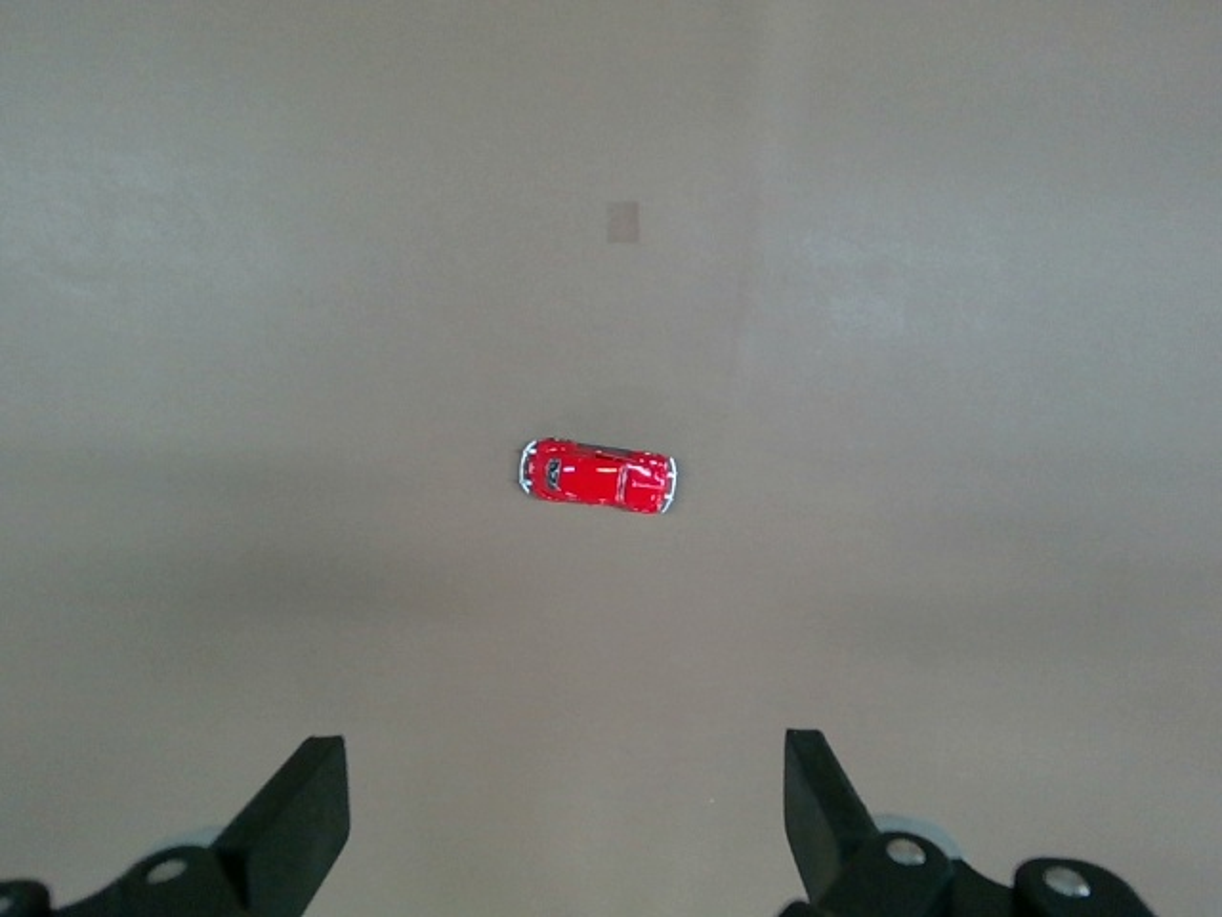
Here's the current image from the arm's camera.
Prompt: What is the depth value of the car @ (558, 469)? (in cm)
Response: 54.4 centimetres

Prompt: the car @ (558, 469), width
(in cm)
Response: 4.2 centimetres

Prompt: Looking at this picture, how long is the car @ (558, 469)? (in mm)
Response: 118 millimetres

